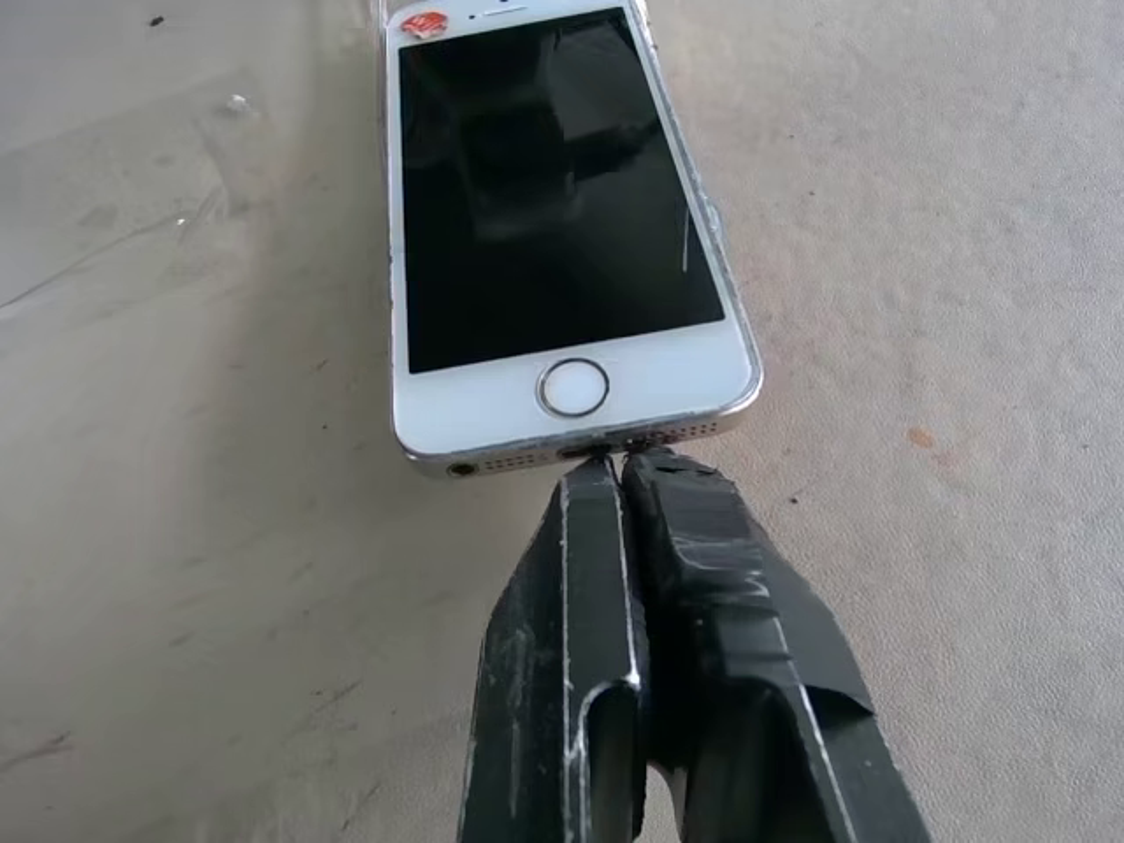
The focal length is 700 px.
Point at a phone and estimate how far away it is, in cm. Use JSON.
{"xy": [568, 324], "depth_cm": 11.0}
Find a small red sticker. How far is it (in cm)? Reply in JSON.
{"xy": [427, 25], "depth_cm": 14.8}
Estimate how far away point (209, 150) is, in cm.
16.3
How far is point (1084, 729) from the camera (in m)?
0.098
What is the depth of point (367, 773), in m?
0.105
